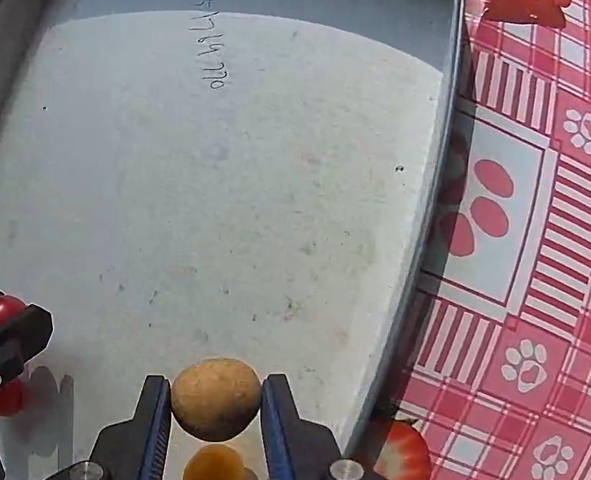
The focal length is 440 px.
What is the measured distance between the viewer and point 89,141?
0.541 feet

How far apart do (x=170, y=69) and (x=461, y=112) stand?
0.11 m

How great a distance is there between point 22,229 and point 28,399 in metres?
0.08

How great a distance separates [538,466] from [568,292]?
0.207 feet

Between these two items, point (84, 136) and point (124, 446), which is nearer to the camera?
point (124, 446)

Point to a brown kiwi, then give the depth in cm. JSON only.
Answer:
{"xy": [215, 398], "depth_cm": 10.5}

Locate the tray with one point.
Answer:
(446, 77)

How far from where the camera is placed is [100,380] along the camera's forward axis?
153 millimetres

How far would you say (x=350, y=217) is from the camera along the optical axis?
0.482ft

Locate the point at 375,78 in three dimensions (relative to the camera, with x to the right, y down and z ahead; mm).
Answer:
(31, -58, 151)

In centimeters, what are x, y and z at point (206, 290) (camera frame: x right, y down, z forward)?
(-3.1, 1.7, 15.1)

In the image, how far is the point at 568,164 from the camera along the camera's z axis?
0.14m

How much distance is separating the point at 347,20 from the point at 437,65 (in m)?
0.04

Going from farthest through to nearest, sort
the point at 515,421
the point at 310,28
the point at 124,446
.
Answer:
the point at 310,28
the point at 515,421
the point at 124,446

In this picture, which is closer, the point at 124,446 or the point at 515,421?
the point at 124,446

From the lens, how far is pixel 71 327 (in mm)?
157

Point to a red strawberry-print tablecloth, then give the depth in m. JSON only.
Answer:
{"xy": [546, 292], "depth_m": 0.137}

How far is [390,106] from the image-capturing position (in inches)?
5.88

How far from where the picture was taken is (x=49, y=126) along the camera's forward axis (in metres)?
0.17

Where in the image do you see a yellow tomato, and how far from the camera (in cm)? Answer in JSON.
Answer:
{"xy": [214, 475], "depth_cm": 12.9}

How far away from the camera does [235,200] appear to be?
0.501ft
